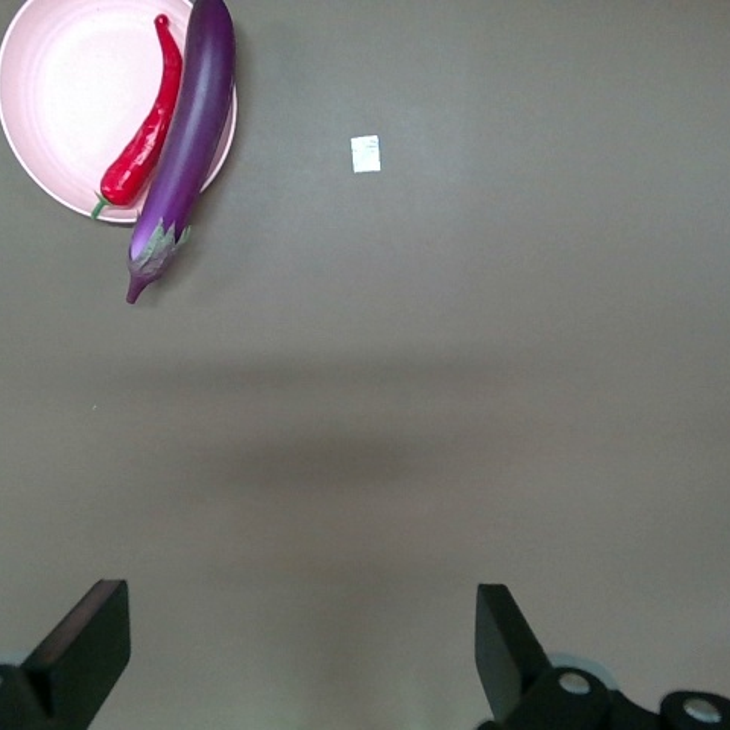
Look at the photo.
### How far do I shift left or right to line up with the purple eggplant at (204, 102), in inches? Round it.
left by 4 in

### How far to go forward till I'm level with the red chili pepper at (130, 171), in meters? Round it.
0.34 m

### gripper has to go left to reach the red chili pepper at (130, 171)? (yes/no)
yes

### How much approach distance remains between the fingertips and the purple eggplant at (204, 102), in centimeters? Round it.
31 cm

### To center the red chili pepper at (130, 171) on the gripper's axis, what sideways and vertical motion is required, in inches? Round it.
left by 7 in, up by 8 in

